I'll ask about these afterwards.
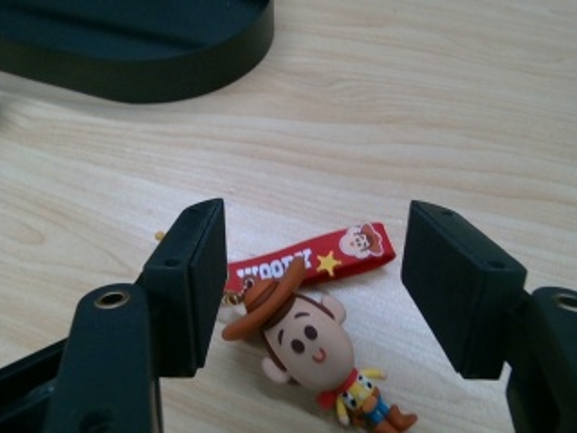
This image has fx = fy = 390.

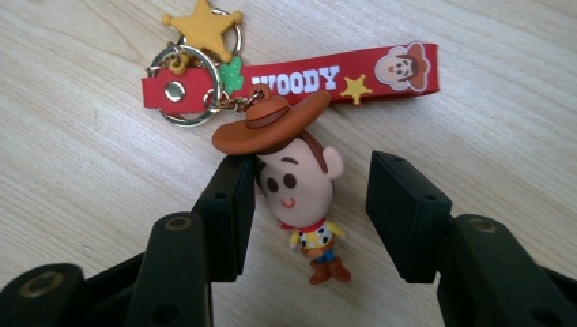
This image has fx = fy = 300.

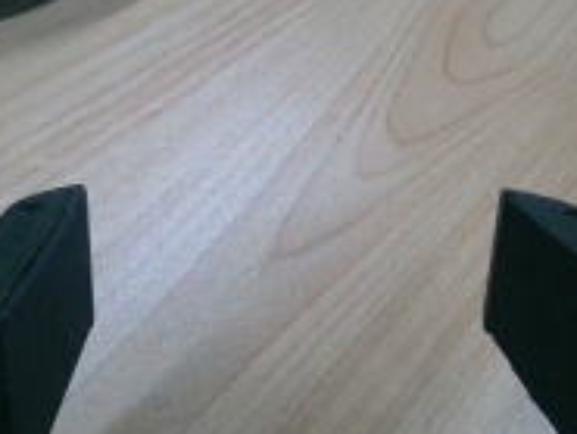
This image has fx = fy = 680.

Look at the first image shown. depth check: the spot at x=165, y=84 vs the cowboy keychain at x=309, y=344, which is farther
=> spot at x=165, y=84
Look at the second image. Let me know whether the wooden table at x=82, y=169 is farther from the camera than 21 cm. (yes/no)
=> No
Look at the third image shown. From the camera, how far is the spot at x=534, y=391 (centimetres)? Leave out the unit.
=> 9.1
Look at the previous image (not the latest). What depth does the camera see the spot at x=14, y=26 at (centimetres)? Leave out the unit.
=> 12.0
